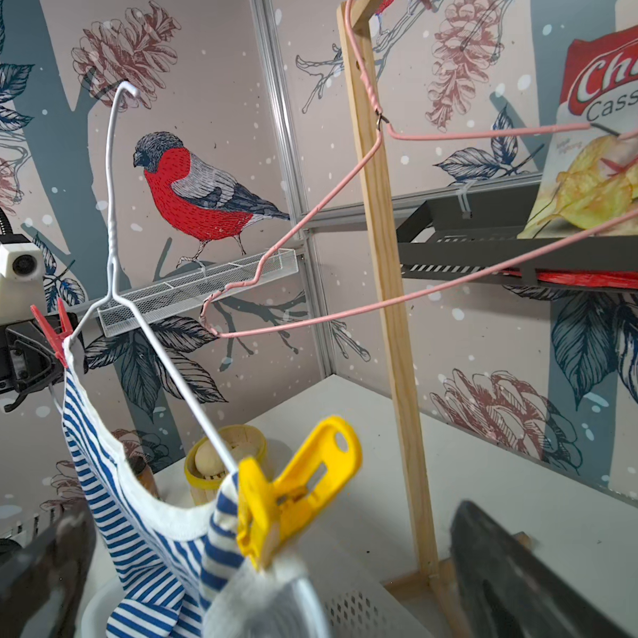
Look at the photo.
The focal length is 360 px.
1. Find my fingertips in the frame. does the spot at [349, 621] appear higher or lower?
Lower.
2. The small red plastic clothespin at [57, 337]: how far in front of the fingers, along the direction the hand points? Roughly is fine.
0.20 metres.
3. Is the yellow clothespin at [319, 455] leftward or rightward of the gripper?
Right.
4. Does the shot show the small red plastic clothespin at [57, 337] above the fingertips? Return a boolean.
True.
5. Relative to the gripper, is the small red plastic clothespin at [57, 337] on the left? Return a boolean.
True
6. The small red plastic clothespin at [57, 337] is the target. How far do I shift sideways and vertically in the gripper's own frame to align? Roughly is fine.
0.18 metres to the left, 0.06 metres down.
